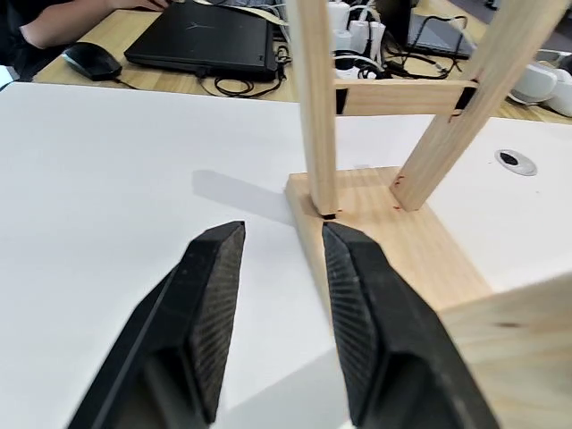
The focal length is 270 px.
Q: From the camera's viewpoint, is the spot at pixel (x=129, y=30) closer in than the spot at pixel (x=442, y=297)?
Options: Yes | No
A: No
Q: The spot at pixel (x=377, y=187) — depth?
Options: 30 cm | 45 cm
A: 30 cm
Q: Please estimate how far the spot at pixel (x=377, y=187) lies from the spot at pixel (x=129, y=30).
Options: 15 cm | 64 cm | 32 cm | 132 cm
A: 64 cm
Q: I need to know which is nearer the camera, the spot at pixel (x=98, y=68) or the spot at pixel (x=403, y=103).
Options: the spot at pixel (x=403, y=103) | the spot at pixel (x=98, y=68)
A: the spot at pixel (x=403, y=103)
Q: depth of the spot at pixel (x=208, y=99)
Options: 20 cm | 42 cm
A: 42 cm
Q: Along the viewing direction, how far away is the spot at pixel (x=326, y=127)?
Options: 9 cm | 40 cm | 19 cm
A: 19 cm
